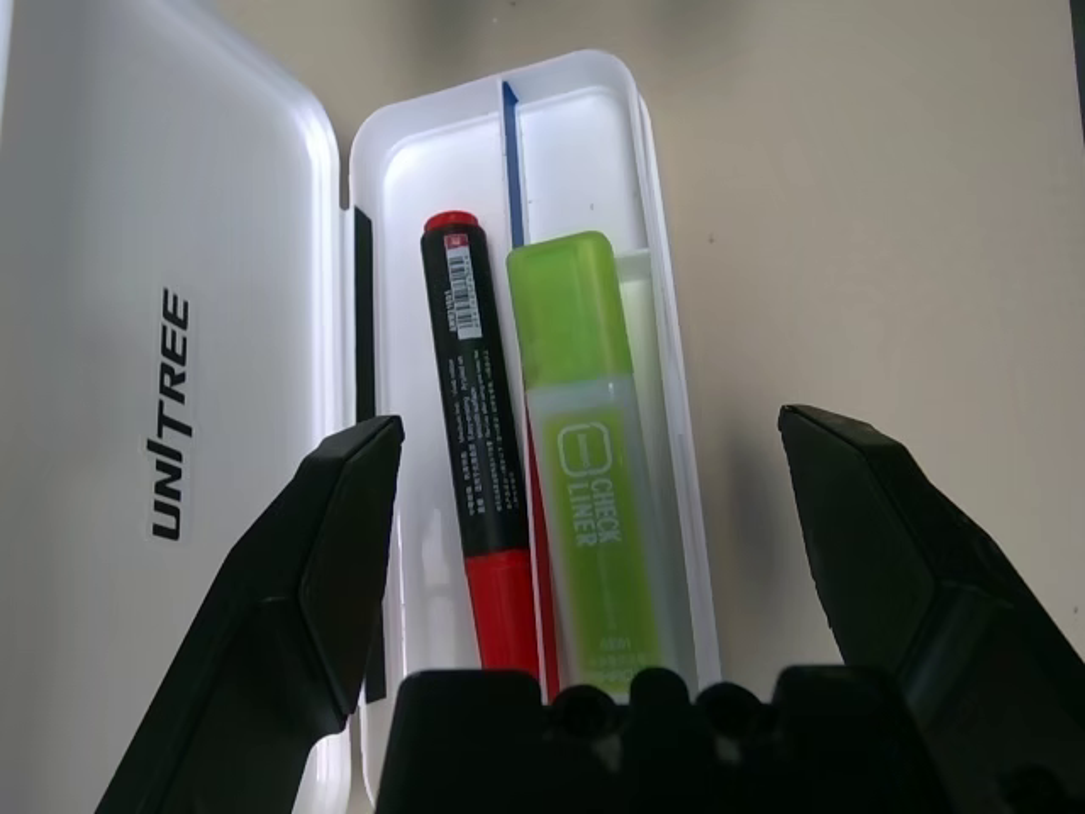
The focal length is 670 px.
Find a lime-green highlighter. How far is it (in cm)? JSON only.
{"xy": [563, 280], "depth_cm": 15.6}
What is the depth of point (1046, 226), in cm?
15.4
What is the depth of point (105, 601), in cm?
12.2
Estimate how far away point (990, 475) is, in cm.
14.8
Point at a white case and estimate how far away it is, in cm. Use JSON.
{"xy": [166, 161], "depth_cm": 14.8}
